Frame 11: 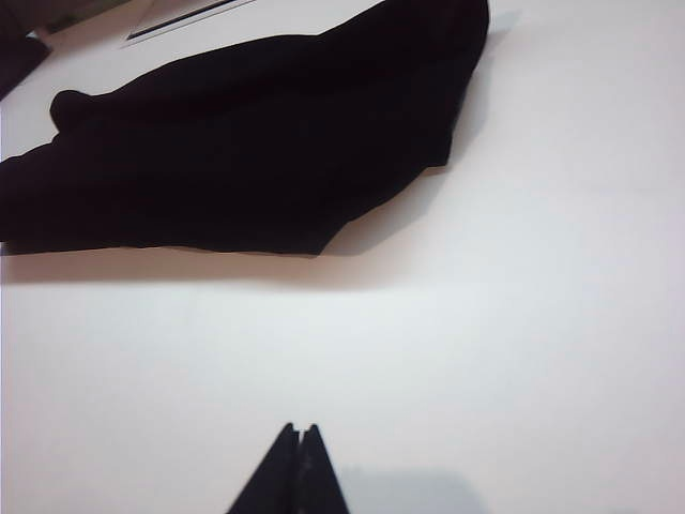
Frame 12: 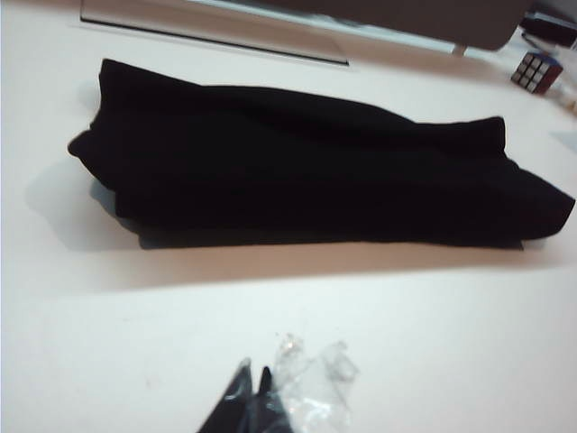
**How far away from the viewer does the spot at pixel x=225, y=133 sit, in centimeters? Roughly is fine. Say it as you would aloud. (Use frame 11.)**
Thirty-eight centimetres.

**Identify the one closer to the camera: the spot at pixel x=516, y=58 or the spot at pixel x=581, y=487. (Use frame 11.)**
The spot at pixel x=581, y=487.

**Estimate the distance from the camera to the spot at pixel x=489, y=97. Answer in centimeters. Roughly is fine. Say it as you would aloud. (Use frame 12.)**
Seventy centimetres.

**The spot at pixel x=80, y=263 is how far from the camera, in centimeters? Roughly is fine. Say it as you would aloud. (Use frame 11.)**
Forty centimetres.

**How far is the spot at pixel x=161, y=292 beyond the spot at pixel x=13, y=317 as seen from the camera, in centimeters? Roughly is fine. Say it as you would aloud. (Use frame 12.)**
Four centimetres.

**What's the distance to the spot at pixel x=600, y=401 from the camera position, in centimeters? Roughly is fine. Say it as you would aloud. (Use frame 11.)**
Nineteen centimetres.

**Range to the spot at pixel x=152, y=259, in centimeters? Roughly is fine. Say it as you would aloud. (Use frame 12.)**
Twenty-eight centimetres.

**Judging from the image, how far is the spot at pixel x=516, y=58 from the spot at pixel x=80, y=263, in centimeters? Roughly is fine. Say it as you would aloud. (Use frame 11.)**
Thirty-six centimetres.

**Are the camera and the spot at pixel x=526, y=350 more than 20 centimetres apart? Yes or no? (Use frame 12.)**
Yes.

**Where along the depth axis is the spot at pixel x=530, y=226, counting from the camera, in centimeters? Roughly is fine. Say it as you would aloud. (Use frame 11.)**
Twenty-four centimetres.

